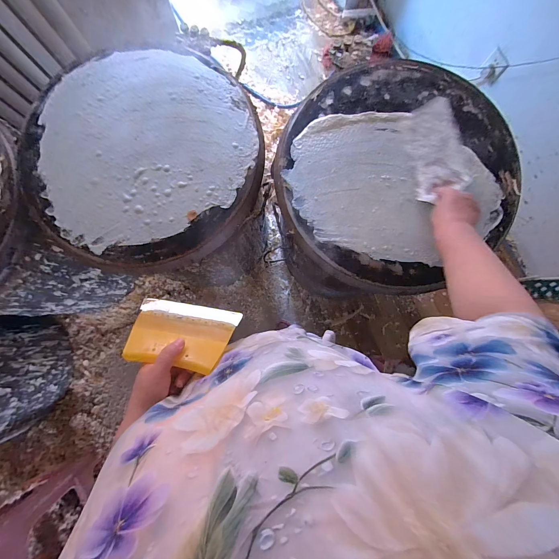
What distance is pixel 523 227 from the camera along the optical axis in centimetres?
124.8

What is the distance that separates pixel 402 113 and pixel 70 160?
792 millimetres

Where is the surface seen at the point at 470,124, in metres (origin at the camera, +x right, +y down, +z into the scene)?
(0.457, -0.372, 0.651)

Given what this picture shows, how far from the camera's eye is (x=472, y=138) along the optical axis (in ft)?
2.146

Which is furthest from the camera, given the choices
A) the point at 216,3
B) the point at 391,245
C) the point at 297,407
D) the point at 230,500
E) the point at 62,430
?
the point at 216,3

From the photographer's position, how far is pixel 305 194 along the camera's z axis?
0.648 metres

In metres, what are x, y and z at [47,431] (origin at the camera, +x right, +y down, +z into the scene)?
(-1.062, 0.697, 1.247)

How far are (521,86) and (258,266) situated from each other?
1261mm

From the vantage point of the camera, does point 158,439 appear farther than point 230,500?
Yes

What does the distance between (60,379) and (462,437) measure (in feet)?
5.171

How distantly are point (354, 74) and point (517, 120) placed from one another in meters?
0.902

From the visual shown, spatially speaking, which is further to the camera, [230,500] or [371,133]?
[371,133]

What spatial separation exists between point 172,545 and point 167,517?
1.9 cm

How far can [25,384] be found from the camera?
1051 mm

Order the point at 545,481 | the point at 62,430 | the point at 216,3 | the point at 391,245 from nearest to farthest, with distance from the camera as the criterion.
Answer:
the point at 545,481 → the point at 391,245 → the point at 62,430 → the point at 216,3

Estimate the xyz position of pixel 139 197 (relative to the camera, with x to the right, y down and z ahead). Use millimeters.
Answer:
(-330, -194, 641)

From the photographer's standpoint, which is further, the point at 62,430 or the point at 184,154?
the point at 62,430

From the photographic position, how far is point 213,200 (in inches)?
25.40

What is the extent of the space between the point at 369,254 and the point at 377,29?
143.1 centimetres

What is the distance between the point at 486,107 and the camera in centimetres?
62.7

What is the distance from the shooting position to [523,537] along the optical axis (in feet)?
0.387

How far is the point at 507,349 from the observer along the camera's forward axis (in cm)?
24.8

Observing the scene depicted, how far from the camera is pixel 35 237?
0.748 meters
